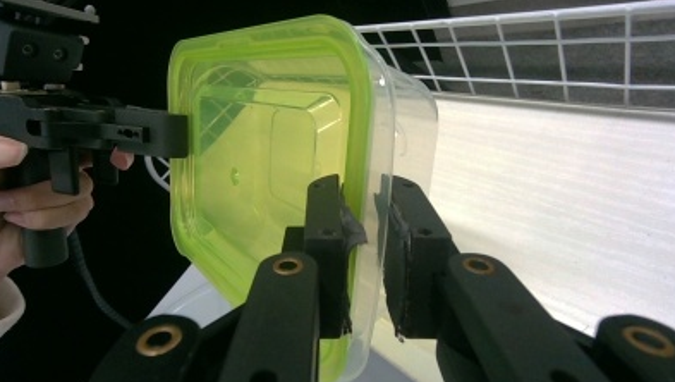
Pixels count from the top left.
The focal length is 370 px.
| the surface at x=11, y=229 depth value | 246 millimetres |
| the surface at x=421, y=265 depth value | 77 millimetres |
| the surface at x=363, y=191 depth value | 94 millimetres |
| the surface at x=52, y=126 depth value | 192 millimetres |
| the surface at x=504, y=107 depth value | 210 millimetres |
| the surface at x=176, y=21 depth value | 1069 millimetres |
